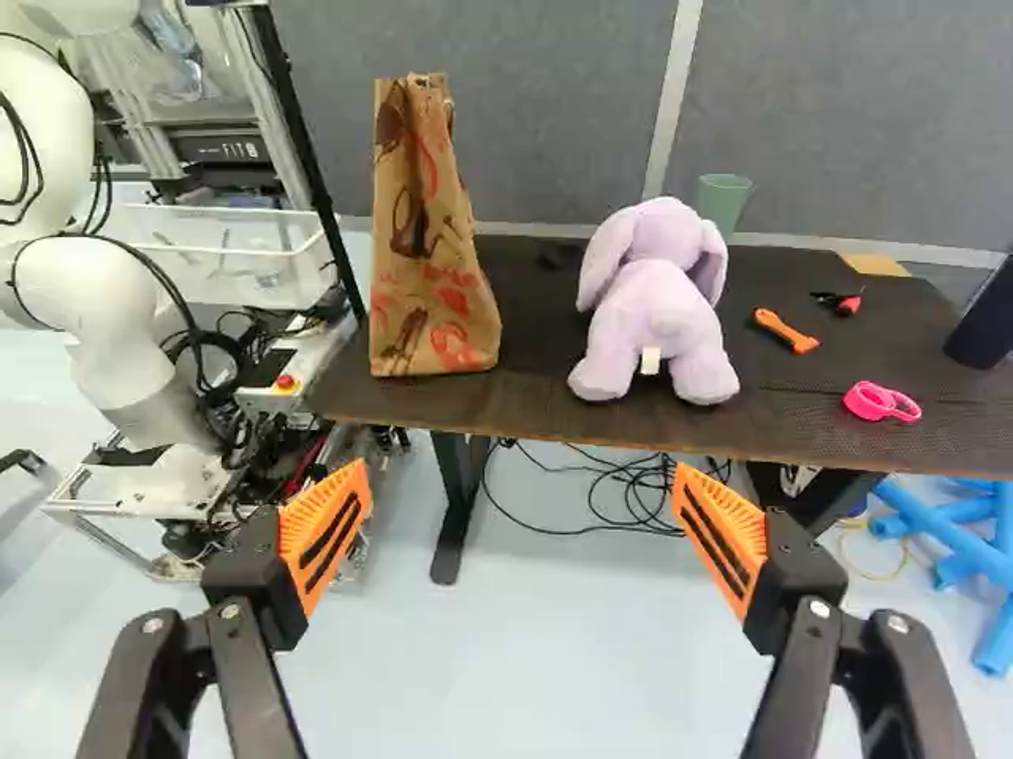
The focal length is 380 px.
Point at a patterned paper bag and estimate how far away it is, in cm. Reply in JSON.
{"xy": [431, 285], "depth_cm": 46.2}
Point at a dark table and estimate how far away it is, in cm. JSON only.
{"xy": [554, 415], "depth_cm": 48.4}
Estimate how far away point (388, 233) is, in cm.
40.1
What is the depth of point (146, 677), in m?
0.087
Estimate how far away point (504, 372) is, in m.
0.549
